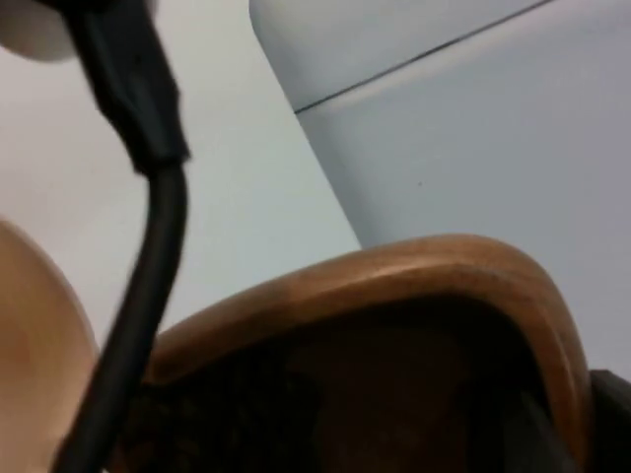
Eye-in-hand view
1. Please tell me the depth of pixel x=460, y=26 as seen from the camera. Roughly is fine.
19 inches
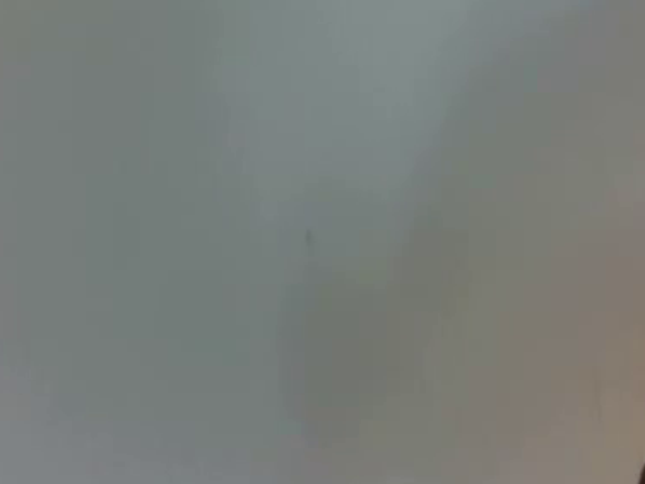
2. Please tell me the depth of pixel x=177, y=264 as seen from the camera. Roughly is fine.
7 inches
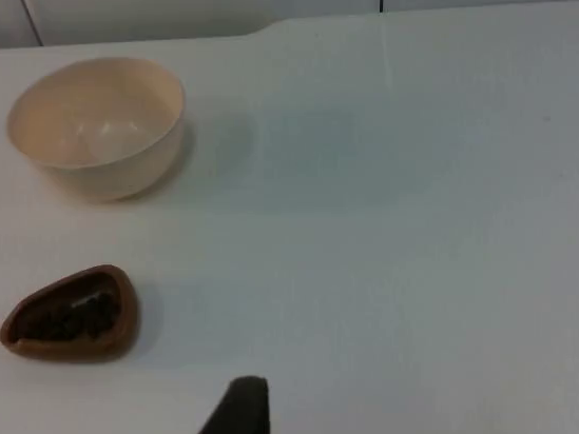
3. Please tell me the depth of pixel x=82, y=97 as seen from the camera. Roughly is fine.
23 inches
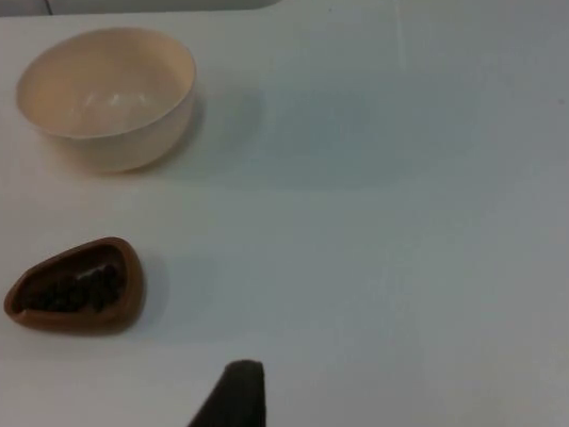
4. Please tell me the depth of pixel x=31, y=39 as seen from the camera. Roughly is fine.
28 inches
